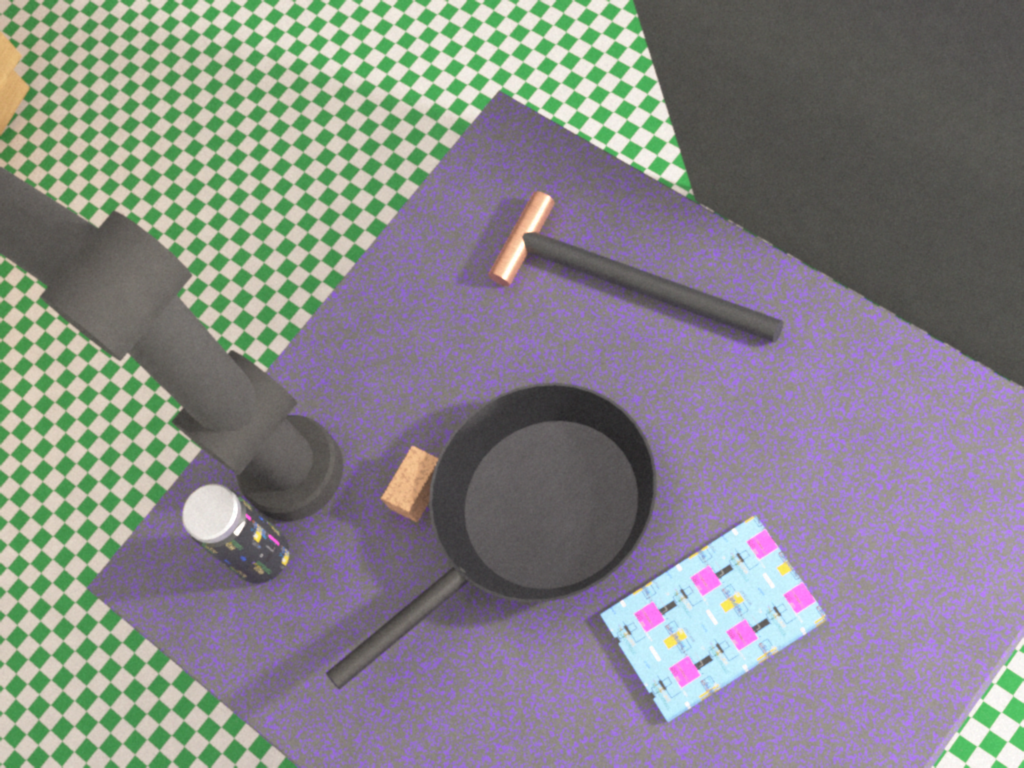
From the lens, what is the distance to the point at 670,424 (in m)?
1.865

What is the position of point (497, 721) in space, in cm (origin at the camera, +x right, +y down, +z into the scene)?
(-1.5, 33.9, 178.2)

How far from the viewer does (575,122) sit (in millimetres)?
2817

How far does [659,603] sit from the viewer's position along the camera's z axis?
5.835 ft

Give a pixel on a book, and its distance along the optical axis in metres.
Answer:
[713, 617], 1.759 metres

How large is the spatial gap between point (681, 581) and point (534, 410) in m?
0.248

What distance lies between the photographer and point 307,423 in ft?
6.341

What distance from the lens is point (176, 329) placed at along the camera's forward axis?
155.0 cm

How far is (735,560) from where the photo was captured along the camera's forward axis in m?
1.777

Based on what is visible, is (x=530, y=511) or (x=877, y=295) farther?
(x=877, y=295)

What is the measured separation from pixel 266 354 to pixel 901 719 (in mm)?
1383

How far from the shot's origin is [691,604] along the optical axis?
1770 mm

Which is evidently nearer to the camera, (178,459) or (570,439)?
(570,439)

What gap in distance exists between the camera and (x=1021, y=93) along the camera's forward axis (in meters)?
1.809

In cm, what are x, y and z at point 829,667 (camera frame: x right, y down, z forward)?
(30.8, 27.5, 172.2)

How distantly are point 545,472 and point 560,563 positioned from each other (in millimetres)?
103

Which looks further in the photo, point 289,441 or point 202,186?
point 202,186

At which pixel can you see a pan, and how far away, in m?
(530, 504), 1.863 m

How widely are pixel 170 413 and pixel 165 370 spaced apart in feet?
3.988
